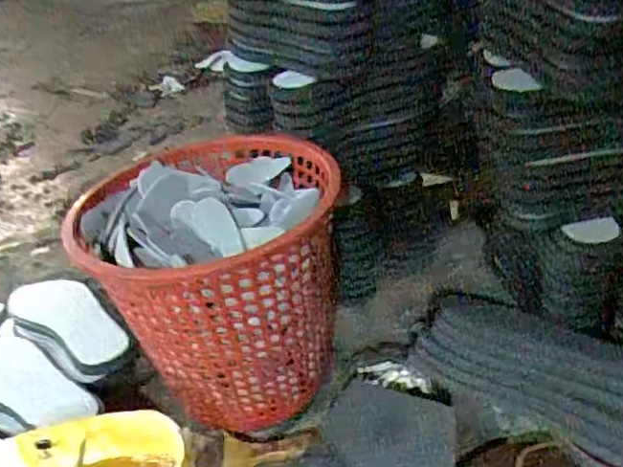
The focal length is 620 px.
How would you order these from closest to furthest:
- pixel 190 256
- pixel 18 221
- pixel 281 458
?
pixel 190 256 < pixel 281 458 < pixel 18 221

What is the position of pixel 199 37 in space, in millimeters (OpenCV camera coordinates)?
(-264, -462, 1470)

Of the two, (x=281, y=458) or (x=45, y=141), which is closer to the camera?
(x=281, y=458)

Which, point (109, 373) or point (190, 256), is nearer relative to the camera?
point (190, 256)

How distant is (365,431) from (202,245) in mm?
246

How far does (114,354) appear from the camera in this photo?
723mm

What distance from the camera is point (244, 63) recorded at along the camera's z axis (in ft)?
2.368

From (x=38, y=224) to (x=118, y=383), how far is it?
497mm

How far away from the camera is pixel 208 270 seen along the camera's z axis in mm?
495

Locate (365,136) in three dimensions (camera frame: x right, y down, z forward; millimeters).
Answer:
(64, -116, 735)

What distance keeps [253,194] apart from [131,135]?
979 mm

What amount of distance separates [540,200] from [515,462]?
0.257 meters

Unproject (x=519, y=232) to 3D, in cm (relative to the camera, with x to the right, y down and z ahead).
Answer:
(21.7, -0.2, 64.0)

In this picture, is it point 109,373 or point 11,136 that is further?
point 11,136

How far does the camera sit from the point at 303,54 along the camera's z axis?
2.207ft

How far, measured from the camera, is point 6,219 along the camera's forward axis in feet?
3.647

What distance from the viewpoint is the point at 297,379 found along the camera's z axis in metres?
0.630

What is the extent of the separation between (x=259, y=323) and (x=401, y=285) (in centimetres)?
19.6

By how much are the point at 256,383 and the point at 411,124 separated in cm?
37.4

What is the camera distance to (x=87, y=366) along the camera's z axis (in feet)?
2.340

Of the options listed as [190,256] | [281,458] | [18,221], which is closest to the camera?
[190,256]

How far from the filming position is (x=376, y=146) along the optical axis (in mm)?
751

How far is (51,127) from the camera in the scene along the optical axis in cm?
142.0
